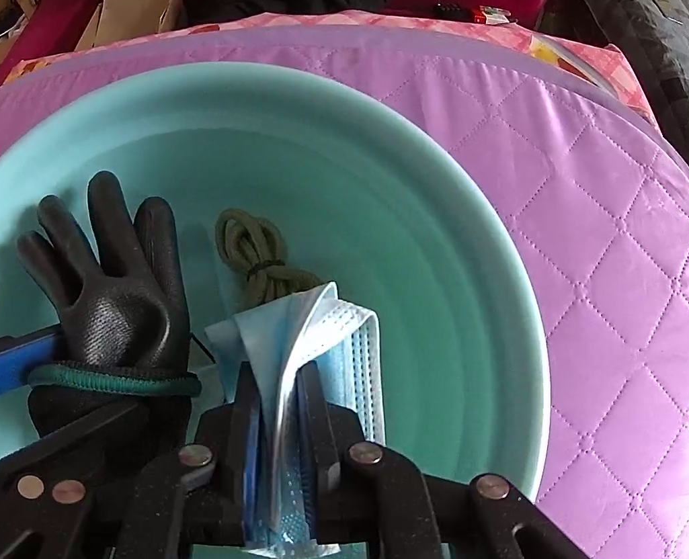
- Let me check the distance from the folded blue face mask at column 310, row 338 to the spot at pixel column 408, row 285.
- 0.065m or so.
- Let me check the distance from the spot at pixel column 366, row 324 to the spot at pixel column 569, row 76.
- 0.288m or so.
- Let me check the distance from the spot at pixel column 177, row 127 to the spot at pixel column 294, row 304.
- 0.108m or so.
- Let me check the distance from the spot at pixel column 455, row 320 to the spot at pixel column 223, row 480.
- 0.097m or so.
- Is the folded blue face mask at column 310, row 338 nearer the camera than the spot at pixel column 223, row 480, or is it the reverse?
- The spot at pixel column 223, row 480 is closer.
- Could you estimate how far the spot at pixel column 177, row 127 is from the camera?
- About 0.169m from the camera.
